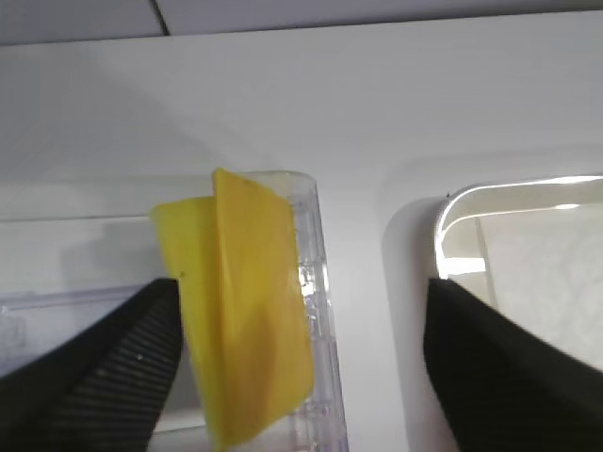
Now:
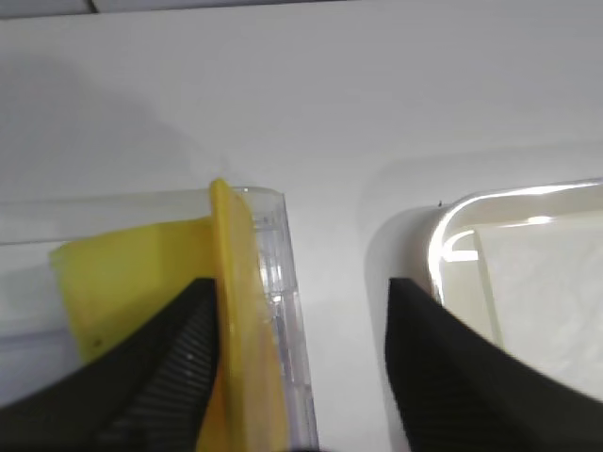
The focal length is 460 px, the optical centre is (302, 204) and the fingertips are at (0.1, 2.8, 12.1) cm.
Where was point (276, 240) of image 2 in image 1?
[308, 221]
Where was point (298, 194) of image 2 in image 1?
[327, 182]
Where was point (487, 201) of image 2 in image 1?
[485, 191]
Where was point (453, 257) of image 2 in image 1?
[455, 239]
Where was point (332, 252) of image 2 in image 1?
[354, 233]
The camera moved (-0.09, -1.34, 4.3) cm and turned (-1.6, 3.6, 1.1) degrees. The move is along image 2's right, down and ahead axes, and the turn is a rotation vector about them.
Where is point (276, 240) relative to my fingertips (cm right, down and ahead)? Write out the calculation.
Same point in image 1: (308, 221)
Lens distortion: small
Without the rotation = (308, 221) rotated by (1.6, -3.6, -1.1) degrees = (279, 208)
Parallax in y = 208 - 240 = -32 px
Pixels from centre = 208 - 204 = 4 px
Depth = (focal length · move down - pixels from centre · move ahead) / parallax = (460 · (-1.34) - 4 · 4.3) / (-32) = (-616.4 - 17.2) / (-32) = -633.6 / (-32) = 19.8 cm
Right of the camera = (x - centre x) · depth / focal length = (276 - 302) · 19.8 / 460 = -1.1 cm
Down from the camera = (y - centre y) · depth / focal length = (240 - 204) · 19.8 / 460 = 1.5 cm
From the fingertips = (right, down, depth) - fingertips = (-1.1, 1.5, 19.8) - (0.1, 2.8, 12.1) = (-1.2, -1.3, 7.7) cm
Between the fingers? no
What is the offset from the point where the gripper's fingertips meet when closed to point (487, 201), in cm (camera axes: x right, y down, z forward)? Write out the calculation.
Same point in image 1: (485, 191)
Lens distortion: small
Without the rotation = (485, 191) rotated by (1.6, -3.6, -1.1) degrees = (452, 175)
Parallax in x = 452 - 487 = -35 px
Pixels from centre = 452 - 302 = 150 px
Depth = (focal length · move right - pixels from centre · move ahead) / parallax = (460 · (-0.09) - 150 · 4.3) / (-35) = (-41.4 - 645) / (-35) = -686.4 / (-35) = 19.6 cm
Right of the camera = (x - centre x) · depth / focal length = (487 - 302) · 19.6 / 460 = 7.9 cm
Down from the camera = (y - centre y) · depth / focal length = (201 - 204) · 19.6 / 460 = -0.1 cm
From the fingertips = (right, down, depth) - fingertips = (7.9, -0.1, 19.6) - (0.1, 2.8, 12.1) = (7.8, -2.9, 7.5) cm
Between the fingers? no
